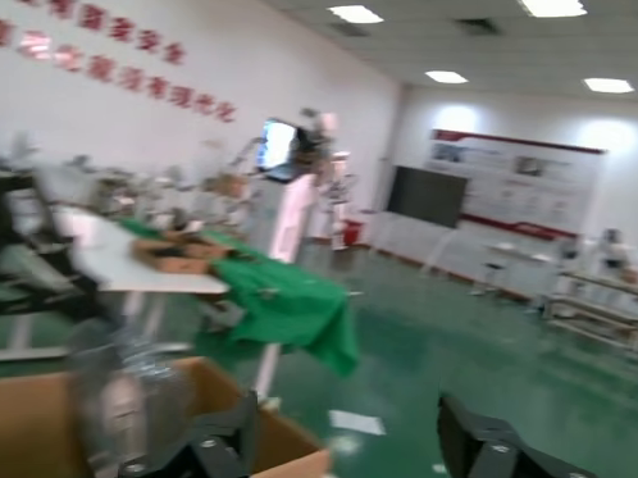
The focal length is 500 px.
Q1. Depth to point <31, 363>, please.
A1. 2.33 m

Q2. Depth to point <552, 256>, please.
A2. 6.39 m

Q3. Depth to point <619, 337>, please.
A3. 5.74 m

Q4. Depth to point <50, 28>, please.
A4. 5.02 m

